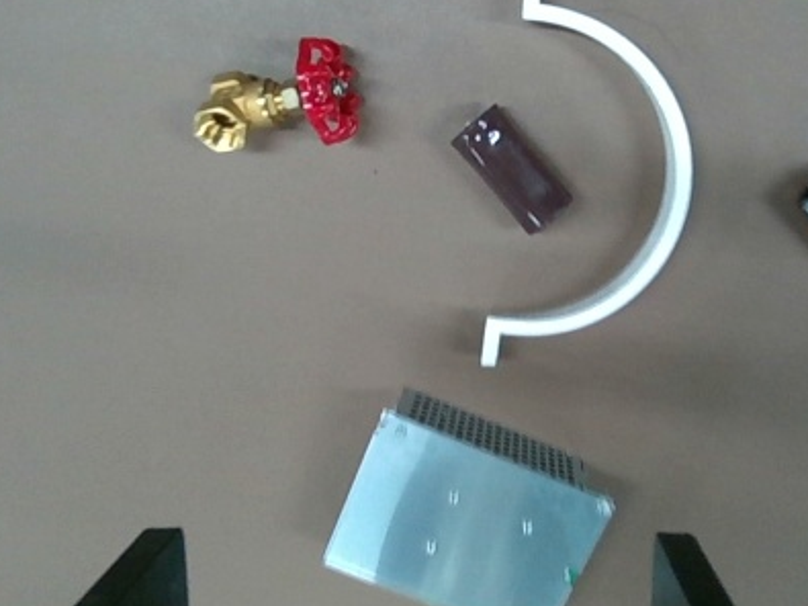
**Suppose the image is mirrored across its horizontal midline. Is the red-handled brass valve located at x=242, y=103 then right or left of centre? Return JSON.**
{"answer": "left"}

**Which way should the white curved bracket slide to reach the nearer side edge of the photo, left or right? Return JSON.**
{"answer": "right"}

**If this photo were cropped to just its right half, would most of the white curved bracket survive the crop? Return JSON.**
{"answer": "yes"}

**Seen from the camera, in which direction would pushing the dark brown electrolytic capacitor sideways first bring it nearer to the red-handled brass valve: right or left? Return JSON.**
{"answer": "left"}

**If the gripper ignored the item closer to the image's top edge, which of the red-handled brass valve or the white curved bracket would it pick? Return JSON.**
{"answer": "the white curved bracket"}

